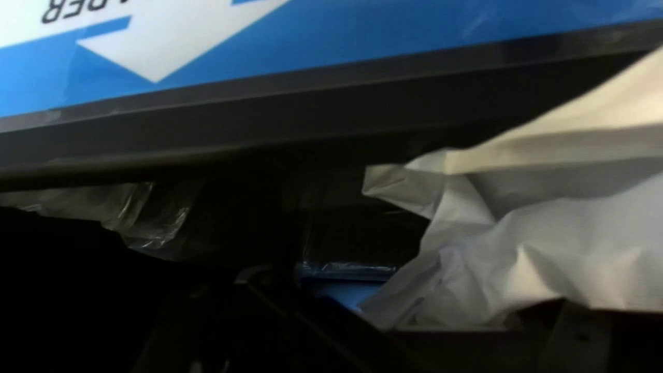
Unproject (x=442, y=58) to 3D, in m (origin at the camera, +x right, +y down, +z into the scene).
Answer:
(0.028, -0.033, 0.097)

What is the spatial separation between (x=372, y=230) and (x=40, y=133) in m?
0.396

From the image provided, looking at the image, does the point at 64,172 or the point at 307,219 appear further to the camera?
the point at 307,219

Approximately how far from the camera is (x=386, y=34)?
4.14 inches

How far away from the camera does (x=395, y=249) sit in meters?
0.480

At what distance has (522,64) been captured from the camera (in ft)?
0.297

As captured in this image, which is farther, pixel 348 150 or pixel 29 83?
pixel 29 83

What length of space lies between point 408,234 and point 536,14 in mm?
402

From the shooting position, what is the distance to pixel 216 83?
119 mm

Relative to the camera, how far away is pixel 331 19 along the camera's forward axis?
0.371 feet

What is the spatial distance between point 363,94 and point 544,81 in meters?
0.043

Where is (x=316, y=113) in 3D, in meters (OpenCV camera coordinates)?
(-0.005, -0.021, 0.104)

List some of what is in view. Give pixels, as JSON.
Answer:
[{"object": "crumpled white paper scrap", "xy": [518, 232]}]

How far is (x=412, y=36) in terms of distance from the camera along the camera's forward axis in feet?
0.336

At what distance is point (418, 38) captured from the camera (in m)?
0.101

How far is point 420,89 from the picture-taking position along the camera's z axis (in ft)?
0.317

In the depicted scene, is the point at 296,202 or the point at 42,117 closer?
the point at 42,117

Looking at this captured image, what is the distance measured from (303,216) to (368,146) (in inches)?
17.05
